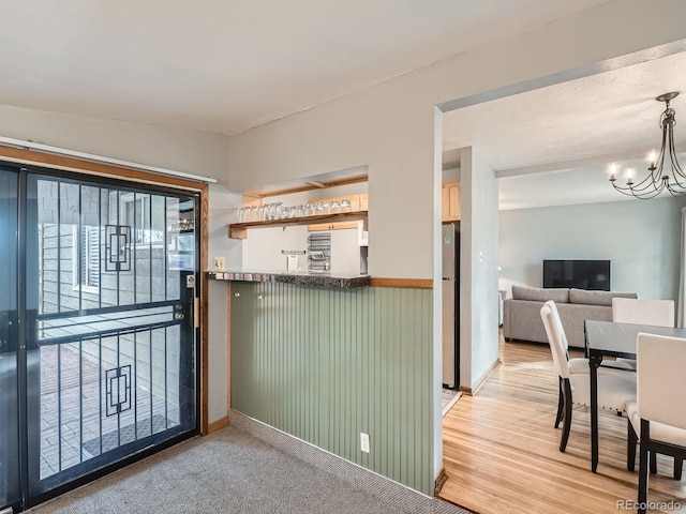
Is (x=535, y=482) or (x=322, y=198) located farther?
(x=322, y=198)

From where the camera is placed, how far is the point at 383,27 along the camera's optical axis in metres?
1.49

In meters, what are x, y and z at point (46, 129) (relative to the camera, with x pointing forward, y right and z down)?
(2.01, -1.74, -0.75)

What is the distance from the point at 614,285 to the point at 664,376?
6711mm

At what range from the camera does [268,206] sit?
2.67 meters

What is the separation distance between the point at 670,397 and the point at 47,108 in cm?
365

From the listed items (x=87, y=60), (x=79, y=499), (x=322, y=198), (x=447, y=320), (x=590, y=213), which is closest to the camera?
(x=87, y=60)

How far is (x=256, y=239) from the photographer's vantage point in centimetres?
443

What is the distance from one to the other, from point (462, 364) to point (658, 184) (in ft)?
15.4

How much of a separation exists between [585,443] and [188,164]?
3.71 meters

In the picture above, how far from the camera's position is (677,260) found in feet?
21.1

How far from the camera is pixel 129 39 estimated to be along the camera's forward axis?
1458 millimetres

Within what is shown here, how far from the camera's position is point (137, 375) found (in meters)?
2.46

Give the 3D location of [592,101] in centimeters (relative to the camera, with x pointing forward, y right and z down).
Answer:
(254, 185, -116)

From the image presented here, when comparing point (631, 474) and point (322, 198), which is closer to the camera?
point (631, 474)

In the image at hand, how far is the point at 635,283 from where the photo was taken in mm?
6891

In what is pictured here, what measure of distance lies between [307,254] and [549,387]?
343 cm

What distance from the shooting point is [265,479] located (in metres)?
2.20

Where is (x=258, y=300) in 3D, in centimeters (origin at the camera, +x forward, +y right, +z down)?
(273, -67, 35)

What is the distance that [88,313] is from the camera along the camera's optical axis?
220cm

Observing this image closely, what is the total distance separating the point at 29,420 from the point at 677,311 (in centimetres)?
895

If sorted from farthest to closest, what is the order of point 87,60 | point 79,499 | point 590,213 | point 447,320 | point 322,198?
point 590,213 → point 322,198 → point 447,320 → point 79,499 → point 87,60

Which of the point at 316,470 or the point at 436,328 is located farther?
the point at 316,470
